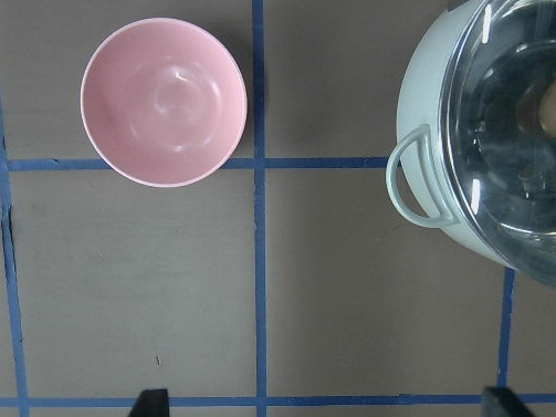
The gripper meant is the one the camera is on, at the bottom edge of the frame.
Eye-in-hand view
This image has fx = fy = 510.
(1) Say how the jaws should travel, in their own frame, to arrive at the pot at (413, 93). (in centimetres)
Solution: Right by 8.9 centimetres, then up by 12.7 centimetres, then forward by 25.1 centimetres.
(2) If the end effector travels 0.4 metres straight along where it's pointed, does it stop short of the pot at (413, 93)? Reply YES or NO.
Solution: NO.
